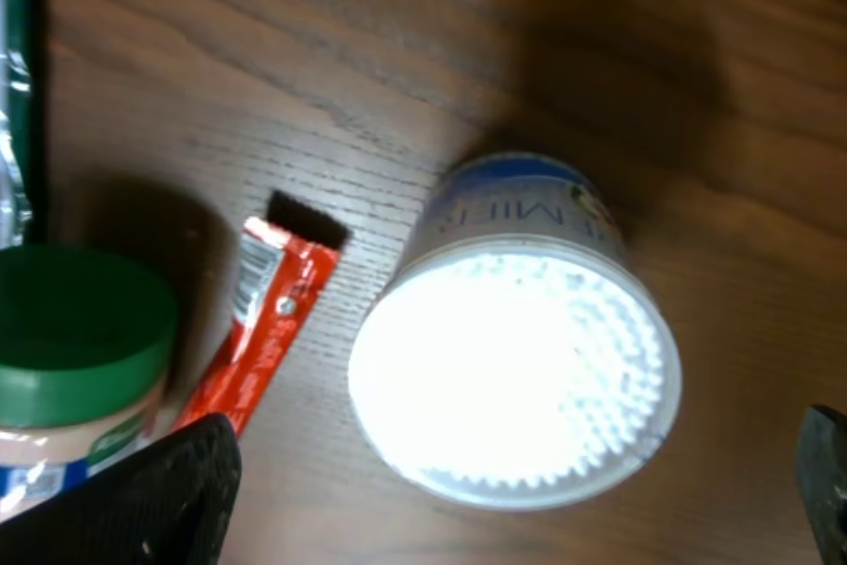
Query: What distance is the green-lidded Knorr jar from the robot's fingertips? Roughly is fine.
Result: 17 cm
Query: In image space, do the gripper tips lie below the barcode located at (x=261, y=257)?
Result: yes
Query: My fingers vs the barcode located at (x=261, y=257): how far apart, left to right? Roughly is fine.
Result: 9 cm left
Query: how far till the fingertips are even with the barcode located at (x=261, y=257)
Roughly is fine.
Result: 10 cm
